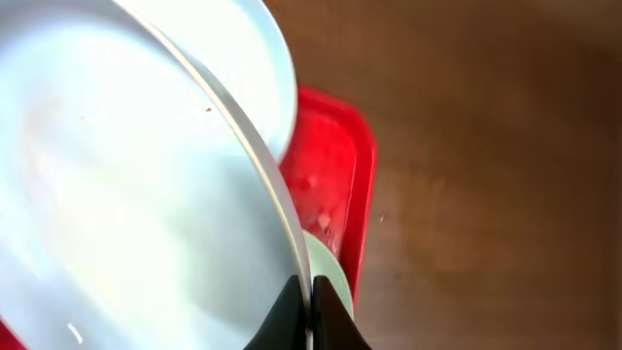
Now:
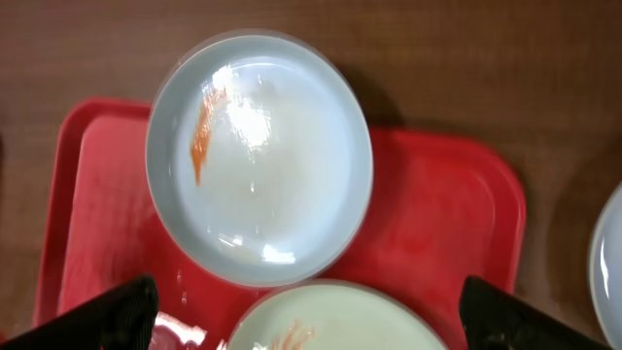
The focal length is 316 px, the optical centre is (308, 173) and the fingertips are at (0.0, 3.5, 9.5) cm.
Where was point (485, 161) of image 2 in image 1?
[354, 119]
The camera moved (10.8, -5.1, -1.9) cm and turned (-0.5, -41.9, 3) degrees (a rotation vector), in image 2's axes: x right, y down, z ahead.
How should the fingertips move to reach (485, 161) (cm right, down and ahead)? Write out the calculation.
In image 1: (354, 119)
Lens distortion: small
Corrected for the turn = (354, 119) rotated by (0.5, 41.9, -3) degrees = (681, 74)
Shift in x = 681 − 485 = 196 px
Pixels from centre = 681 − 308 = 373 px
Depth = (focal length × move right − pixels from centre × move ahead) / shift = (316 × 10.8 − 373 × (-1.9)) / 196 = (3412.8 − (-708.7)) / 196 = 4121.5 / 196 = 21.0 cm
Right of the camera = (x − centre x) × depth / focal length = (485 − 308) × 21.0 / 316 = 11.8 cm
Down from the camera = (y − centre y) × depth / focal length = (161 − 173) × 21.0 / 316 = -0.8 cm
Offset = (right, down, depth) − fingertips = (11.8, -0.8, 21.0) − (0.0, 3.5, 9.5) = (11.8, -4.3, 11.5) cm
Between the fingers? no
